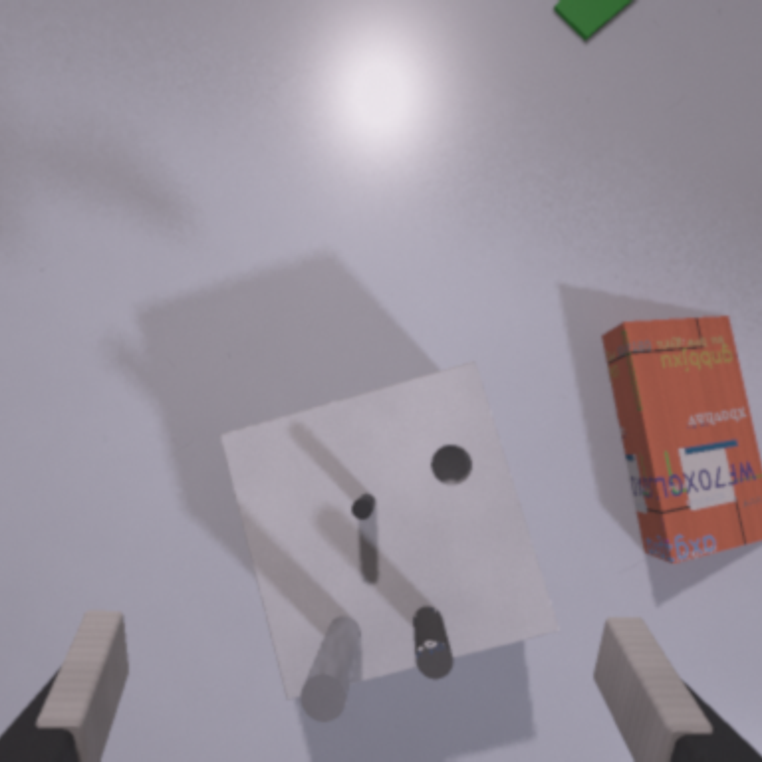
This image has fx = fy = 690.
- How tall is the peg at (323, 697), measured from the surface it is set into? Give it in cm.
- 5.7cm.
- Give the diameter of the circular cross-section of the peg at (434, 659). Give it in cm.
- 0.9cm.
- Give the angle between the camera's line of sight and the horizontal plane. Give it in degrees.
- 83°.
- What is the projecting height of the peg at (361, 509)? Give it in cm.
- 2.9cm.
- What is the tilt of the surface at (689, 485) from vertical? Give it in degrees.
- 60°.
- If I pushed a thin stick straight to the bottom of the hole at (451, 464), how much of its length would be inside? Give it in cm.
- 1.6cm.
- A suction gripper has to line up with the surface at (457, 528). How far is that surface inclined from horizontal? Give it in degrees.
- 0°.
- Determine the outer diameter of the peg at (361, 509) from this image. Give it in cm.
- 0.6cm.
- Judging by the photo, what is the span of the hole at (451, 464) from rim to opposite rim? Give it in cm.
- 1.2cm.
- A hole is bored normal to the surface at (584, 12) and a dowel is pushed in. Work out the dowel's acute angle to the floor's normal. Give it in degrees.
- 0°.
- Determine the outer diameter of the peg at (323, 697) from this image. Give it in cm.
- 1.0cm.
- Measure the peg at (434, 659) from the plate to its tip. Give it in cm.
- 4.0cm.
